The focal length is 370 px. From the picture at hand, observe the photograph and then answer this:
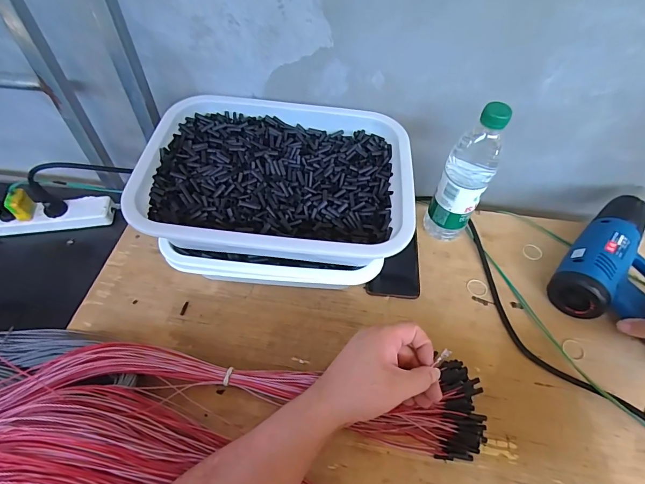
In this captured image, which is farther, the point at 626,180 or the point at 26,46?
the point at 626,180

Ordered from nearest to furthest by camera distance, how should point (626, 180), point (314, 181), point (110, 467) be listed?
point (110, 467)
point (314, 181)
point (626, 180)

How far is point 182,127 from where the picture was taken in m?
0.499

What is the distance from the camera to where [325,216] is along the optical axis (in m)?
0.471

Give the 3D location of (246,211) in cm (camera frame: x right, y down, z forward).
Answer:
(-8.8, -3.6, 43.7)

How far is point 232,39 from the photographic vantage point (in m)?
0.534

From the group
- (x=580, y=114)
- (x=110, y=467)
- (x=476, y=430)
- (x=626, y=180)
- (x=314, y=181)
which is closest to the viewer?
(x=110, y=467)

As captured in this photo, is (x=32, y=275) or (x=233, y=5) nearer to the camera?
(x=233, y=5)

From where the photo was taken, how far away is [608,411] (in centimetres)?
44.9

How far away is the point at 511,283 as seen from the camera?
0.545m

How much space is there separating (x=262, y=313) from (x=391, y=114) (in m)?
0.360

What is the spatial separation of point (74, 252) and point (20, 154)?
0.366 m

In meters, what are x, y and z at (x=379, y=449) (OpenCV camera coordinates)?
(0.064, 0.235, 0.422)

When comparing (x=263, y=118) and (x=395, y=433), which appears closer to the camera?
(x=395, y=433)

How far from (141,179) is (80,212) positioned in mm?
311

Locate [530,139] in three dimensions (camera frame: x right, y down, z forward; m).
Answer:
(0.323, -0.159, 0.579)

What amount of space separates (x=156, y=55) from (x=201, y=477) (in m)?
0.542

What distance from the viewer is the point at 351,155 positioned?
1.678 ft

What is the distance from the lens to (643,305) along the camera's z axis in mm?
492

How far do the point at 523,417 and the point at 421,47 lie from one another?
1.620 ft

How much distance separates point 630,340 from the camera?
495 millimetres

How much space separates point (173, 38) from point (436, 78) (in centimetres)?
38.6

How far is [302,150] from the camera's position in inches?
20.03
